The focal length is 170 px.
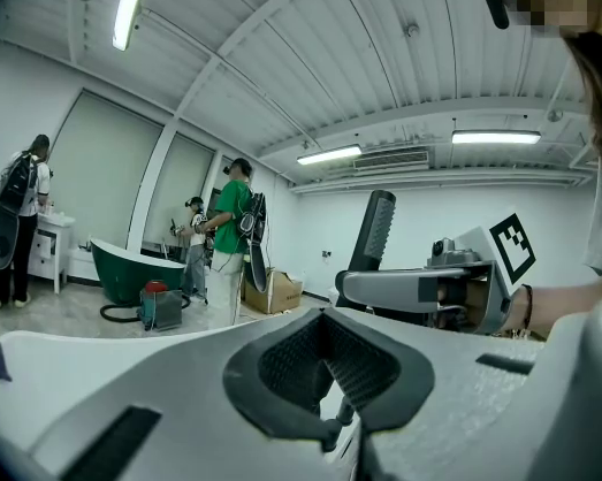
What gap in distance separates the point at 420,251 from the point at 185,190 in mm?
4288

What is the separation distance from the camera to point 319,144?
2675mm

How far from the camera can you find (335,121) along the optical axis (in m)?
2.16

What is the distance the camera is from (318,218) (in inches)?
161.18

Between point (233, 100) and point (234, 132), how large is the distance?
85.2 centimetres

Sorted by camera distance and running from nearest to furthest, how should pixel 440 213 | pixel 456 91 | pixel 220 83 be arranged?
pixel 456 91 < pixel 220 83 < pixel 440 213

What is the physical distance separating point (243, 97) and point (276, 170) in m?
1.90

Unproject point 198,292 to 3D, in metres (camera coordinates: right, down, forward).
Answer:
(-1.603, 0.835, 2.520)

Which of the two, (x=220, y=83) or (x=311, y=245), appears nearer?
(x=220, y=83)

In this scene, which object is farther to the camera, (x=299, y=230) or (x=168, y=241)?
(x=299, y=230)

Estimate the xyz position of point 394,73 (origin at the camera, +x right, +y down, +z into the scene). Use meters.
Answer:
(0.930, -1.721, 1.158)

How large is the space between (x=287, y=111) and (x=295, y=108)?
14.0 centimetres

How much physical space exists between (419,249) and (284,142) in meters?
3.12

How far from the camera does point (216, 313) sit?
4.481 feet

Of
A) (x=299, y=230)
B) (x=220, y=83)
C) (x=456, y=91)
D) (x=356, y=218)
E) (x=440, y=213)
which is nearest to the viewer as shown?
(x=456, y=91)

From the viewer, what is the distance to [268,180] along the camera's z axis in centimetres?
377.9

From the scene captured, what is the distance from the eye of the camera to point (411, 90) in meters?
1.29

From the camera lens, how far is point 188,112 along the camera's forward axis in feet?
7.00

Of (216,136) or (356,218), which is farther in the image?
(356,218)

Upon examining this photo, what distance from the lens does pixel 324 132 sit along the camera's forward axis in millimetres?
2318

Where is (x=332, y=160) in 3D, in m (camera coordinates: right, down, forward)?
(0.613, -1.617, 3.234)

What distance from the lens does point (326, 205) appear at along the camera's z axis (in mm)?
4005

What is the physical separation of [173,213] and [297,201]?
290.3 cm
